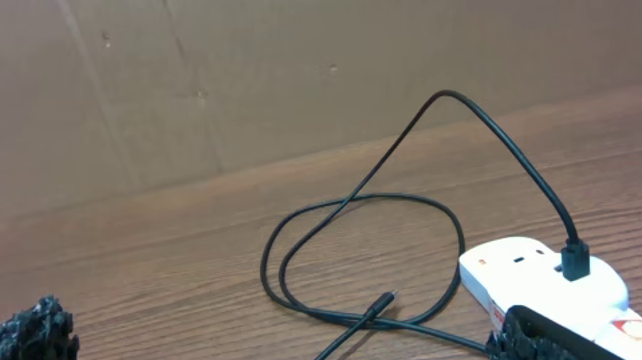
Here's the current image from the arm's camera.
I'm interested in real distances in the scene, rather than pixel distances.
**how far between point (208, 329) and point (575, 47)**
562 mm.

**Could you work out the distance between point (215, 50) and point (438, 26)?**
295 mm.

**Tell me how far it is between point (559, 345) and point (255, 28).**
550 mm.

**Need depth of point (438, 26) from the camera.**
565 mm.

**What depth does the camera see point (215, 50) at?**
573 mm.

